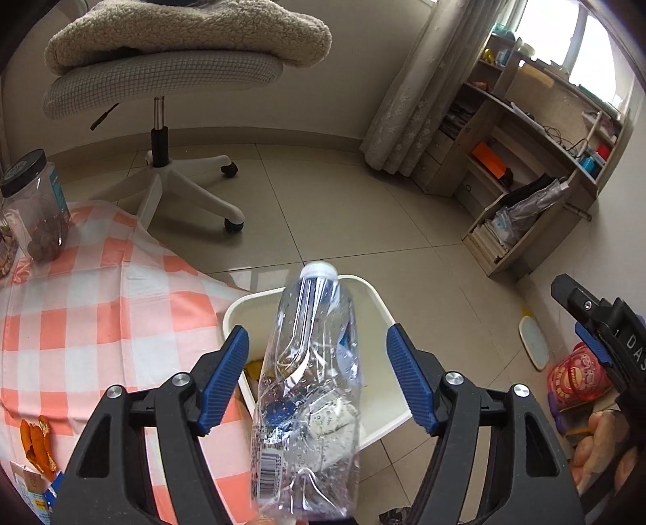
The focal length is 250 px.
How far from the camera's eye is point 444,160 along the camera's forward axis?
3.709 ft

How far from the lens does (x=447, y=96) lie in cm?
88.5

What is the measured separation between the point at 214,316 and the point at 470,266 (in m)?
1.106

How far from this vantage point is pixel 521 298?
3.288 ft

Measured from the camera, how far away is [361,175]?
1182 mm

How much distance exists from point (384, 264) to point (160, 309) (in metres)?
0.705

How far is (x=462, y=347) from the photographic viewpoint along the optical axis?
69.5cm

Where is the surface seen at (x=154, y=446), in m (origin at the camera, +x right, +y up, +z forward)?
(-0.164, -0.179, 0.160)

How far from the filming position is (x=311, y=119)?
1.124m

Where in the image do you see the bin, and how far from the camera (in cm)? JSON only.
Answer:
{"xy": [378, 301], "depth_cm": 35.8}

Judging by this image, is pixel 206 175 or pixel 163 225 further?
pixel 206 175

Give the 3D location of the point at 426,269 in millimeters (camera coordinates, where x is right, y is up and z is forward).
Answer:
(409, -10, 878)

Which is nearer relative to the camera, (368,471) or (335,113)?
(368,471)

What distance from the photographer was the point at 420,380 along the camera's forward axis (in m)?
0.076

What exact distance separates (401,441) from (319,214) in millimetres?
763

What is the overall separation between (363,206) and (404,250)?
0.254 meters

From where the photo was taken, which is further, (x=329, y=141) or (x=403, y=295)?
(x=329, y=141)

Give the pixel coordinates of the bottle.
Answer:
[309, 388]

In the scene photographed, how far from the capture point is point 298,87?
3.125 ft
